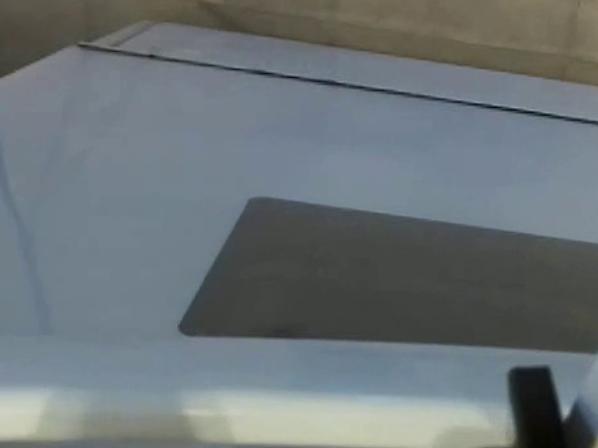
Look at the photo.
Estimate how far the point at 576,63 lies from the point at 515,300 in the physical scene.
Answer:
61.9 cm.
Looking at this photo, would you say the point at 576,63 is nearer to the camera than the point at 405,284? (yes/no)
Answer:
No.
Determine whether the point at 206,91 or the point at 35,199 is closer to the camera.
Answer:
The point at 35,199.
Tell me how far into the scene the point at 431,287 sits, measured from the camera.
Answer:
36.7 cm.
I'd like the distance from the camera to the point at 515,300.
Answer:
36.3 cm.
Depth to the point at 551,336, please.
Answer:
33.2 cm.
